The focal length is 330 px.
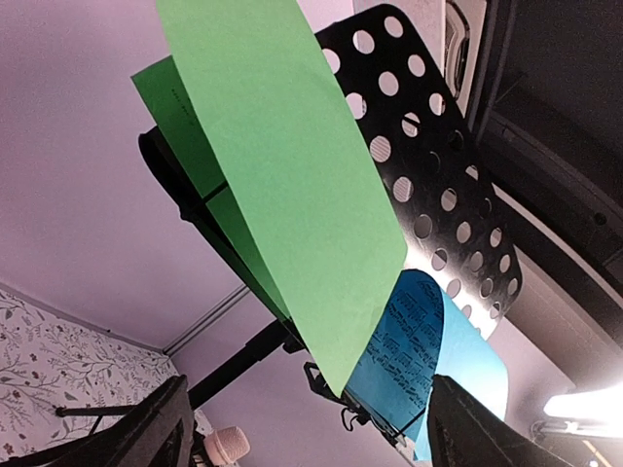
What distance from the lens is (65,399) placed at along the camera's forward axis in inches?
17.02

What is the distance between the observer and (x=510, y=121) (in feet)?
6.651

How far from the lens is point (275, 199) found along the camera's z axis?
0.125 m

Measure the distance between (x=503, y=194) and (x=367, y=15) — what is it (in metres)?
2.192

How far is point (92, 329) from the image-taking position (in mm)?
691

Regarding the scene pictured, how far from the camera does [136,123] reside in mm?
510

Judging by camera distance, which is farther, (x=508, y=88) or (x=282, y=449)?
(x=508, y=88)

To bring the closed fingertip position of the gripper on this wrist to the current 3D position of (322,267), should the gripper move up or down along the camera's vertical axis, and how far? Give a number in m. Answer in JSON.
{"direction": "up", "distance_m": 0.036}

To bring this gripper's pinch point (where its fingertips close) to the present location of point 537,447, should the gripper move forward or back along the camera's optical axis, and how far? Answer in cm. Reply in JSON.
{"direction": "back", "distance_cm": 4.4}

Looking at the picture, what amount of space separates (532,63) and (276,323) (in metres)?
2.584

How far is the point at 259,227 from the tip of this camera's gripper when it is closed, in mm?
59

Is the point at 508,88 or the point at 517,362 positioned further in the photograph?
the point at 508,88

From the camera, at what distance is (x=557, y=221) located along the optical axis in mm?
1961

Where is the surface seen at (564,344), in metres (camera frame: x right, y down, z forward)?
(2.366, 1.072, 2.311)

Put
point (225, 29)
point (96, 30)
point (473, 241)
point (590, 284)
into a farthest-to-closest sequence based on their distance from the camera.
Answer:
point (590, 284)
point (96, 30)
point (473, 241)
point (225, 29)

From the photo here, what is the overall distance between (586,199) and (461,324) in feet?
8.123

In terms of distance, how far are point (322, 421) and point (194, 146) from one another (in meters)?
0.936

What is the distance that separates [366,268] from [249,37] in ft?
0.424

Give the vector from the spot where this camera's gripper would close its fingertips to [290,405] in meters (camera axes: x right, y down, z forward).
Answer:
(-0.055, 0.491, 0.832)

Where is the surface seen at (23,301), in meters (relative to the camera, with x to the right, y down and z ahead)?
(-0.581, 0.147, 0.494)

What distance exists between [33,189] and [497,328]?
1242 mm

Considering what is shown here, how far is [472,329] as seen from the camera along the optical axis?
0.273 metres

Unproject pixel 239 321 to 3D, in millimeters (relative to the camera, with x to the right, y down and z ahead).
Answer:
(-233, 314, 1083)

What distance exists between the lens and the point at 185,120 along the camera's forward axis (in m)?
0.205

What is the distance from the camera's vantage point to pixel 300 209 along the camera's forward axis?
0.449 ft

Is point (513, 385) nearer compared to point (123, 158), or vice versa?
point (123, 158)

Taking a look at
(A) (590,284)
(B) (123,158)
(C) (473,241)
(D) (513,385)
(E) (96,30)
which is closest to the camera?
(C) (473,241)
